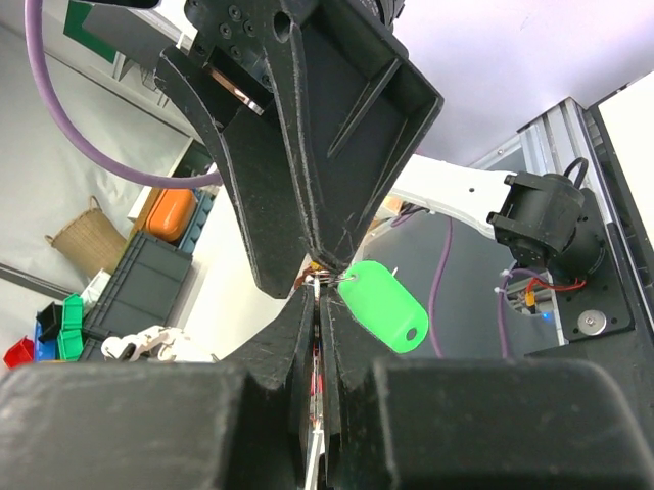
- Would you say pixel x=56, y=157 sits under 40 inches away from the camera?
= no
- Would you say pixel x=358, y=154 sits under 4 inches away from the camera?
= no
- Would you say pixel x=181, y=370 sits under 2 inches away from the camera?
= yes
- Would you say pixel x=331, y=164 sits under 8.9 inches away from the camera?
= yes
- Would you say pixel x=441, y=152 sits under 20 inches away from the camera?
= no
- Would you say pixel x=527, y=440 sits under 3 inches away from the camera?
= yes
